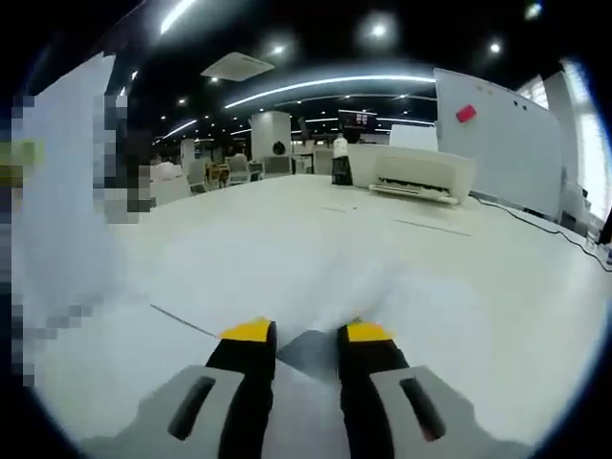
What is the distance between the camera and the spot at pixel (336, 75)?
121.9 inches
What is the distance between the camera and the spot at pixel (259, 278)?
7.0 inches
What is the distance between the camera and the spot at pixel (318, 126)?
205.2 inches
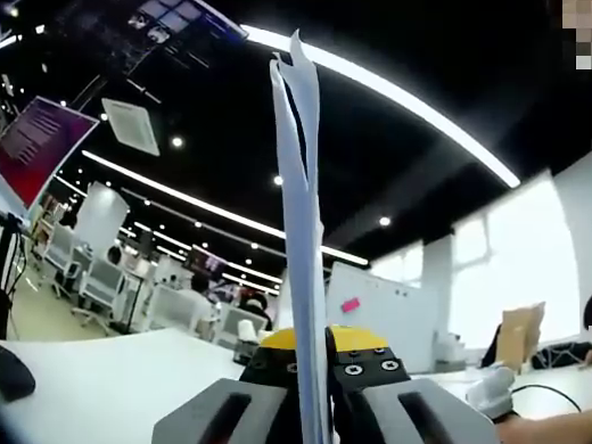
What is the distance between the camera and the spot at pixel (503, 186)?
84.7 inches
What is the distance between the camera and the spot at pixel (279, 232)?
175.9 inches
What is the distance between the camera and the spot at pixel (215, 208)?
167.0 inches
